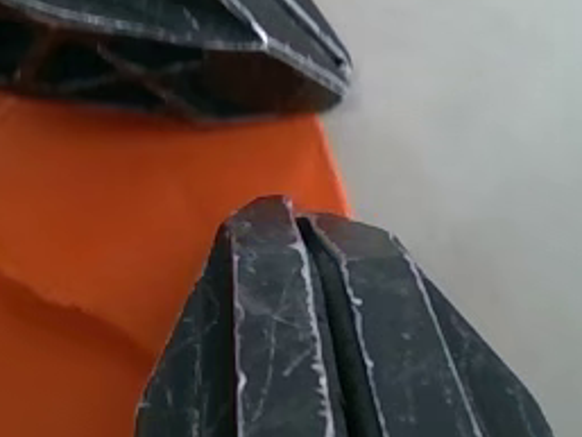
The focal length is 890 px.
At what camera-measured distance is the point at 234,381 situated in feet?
0.22

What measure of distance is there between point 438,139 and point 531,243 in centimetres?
1.7

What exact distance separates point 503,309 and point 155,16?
5.0 cm

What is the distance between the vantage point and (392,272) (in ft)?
0.25

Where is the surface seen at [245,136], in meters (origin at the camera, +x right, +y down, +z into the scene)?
(-0.006, -0.010, 0.108)

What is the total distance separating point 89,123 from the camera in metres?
0.11

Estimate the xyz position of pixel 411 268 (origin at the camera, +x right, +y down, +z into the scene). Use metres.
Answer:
(0.010, 0.004, 0.078)

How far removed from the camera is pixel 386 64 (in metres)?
0.12

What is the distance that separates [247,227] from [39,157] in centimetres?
3.6

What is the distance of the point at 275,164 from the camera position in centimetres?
10.8

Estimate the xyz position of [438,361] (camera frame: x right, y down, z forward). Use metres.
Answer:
(0.011, 0.011, 0.069)

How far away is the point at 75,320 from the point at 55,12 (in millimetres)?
37

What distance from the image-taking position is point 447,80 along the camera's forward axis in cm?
11.3

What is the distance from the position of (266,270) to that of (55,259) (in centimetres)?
3.8

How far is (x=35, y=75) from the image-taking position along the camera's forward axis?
96 mm

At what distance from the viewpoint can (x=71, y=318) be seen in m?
0.10

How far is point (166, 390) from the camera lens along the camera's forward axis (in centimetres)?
6.9

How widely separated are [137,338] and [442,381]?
4.4 centimetres
